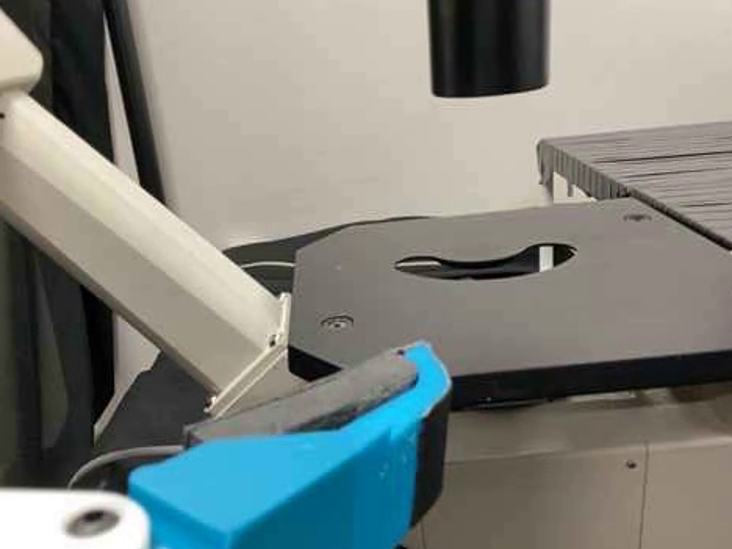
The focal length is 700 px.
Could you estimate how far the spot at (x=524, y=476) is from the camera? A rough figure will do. 27 centimeters.
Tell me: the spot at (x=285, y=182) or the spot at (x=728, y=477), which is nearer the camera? The spot at (x=728, y=477).
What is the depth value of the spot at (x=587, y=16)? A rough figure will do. 104 centimeters.
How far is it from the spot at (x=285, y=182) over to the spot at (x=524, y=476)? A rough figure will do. 89 centimeters.
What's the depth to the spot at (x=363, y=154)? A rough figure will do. 110 centimeters.
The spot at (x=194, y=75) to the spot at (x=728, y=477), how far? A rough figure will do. 96 centimeters.
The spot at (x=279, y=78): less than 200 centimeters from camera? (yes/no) Yes.
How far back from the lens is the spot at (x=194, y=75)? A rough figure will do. 106 centimeters.
